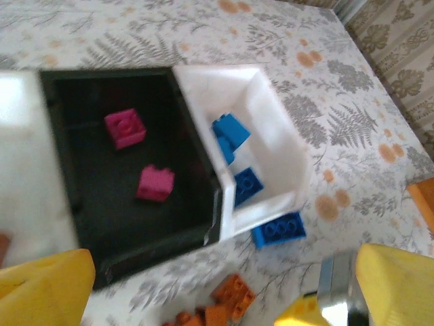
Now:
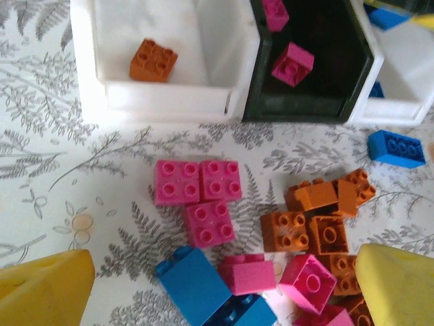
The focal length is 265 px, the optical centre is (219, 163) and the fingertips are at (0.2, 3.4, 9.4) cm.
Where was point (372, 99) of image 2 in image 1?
[242, 209]
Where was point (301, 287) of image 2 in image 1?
out of view
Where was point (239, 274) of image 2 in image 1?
out of view
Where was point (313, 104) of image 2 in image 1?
[175, 242]
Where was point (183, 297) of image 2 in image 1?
out of view
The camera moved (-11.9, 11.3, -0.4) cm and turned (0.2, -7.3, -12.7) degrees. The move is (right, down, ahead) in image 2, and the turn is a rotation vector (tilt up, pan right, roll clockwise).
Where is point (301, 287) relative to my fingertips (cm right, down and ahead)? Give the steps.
Match in image 1: out of view, so can't triangulate
Depth by eye ≈ 20.3 cm
Right of the camera ≈ 6.4 cm
Down from the camera ≈ 9.6 cm
From the fingertips = (right, down, depth) − fingertips = (6.4, 9.6, 20.3) − (0.2, 3.4, 9.4) = (6.2, 6.2, 10.9) cm
Between the fingers? no
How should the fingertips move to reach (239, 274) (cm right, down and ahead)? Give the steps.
Match in image 1: out of view, so can't triangulate
Depth by eye ≈ 17.7 cm
Right of the camera = (x − centre x) × depth / focal length = (239 − 219) × 17.7 / 265 = 1.3 cm
Down from the camera = (y − centre y) × depth / focal length = (274 − 163) × 17.7 / 265 = 7.4 cm
From the fingertips = (right, down, depth) − fingertips = (1.3, 7.4, 17.7) − (0.2, 3.4, 9.4) = (1.1, 4.0, 8.3) cm
Between the fingers? no
